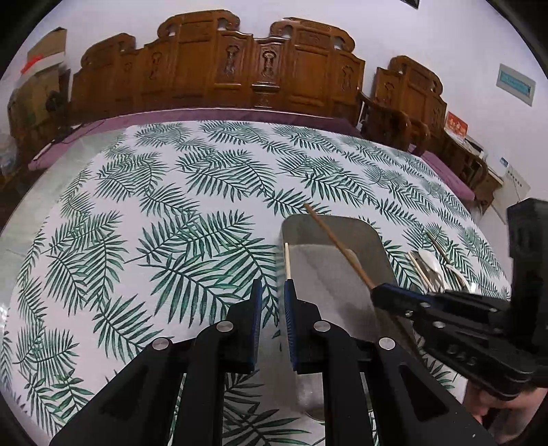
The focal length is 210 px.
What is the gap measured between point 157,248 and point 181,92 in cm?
119.1

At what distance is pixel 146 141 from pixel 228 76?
32.95 inches

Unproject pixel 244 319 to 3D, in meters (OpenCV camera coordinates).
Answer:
(-0.013, 0.037, 0.086)

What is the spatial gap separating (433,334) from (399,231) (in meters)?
0.290

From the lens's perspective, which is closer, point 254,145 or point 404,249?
point 404,249

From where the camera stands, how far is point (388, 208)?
374 mm

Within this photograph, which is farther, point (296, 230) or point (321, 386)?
point (296, 230)

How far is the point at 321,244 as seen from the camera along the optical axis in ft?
0.914

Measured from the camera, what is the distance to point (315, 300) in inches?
8.89

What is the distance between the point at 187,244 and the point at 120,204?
0.165m

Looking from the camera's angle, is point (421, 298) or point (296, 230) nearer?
point (421, 298)

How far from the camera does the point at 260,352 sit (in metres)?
0.181

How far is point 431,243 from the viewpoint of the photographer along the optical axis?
32.6 cm

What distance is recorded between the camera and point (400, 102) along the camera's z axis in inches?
41.34

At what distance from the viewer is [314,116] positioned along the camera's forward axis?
1.100 metres

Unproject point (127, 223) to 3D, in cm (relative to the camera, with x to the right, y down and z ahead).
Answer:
(-22.0, -1.5, 26.1)

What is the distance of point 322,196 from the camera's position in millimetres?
362

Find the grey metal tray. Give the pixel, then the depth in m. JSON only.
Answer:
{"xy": [363, 237], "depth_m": 0.255}
